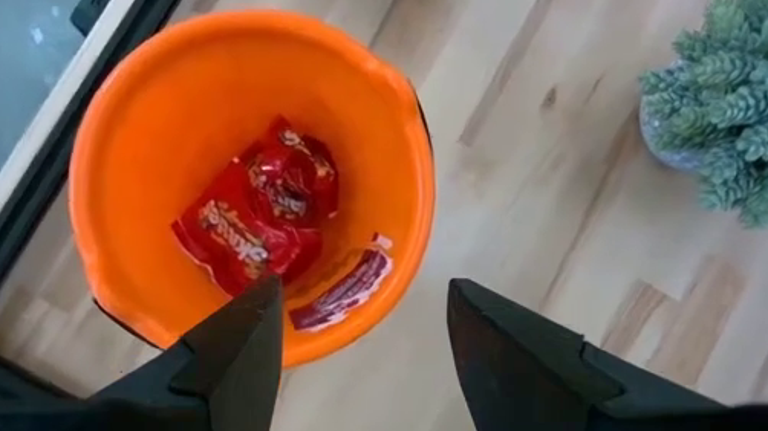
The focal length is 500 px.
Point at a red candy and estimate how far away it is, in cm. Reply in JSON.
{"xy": [248, 233], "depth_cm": 29.9}
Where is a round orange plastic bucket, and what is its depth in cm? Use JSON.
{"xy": [231, 71], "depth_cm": 26.2}
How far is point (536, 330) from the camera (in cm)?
7.9
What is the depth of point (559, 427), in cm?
6.6
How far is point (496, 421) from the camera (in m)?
0.083
